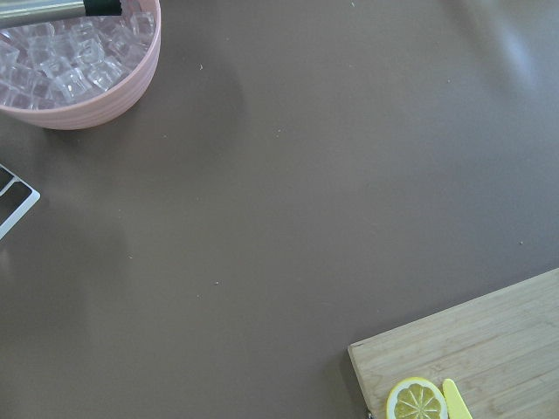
[INFO] the spot at pixel (380, 305) z distance from camera (m): 0.418
[INFO] measured depth of the spot at pixel (161, 62) (m): 0.480
[INFO] depth to the spot at pixel (368, 187) (m): 0.455
[INFO] distance camera to the spot at pixel (306, 327) (m): 0.405
[INFO] estimated depth of the spot at pixel (452, 291) (m): 0.428
[INFO] measured depth of the spot at pixel (280, 374) (m): 0.390
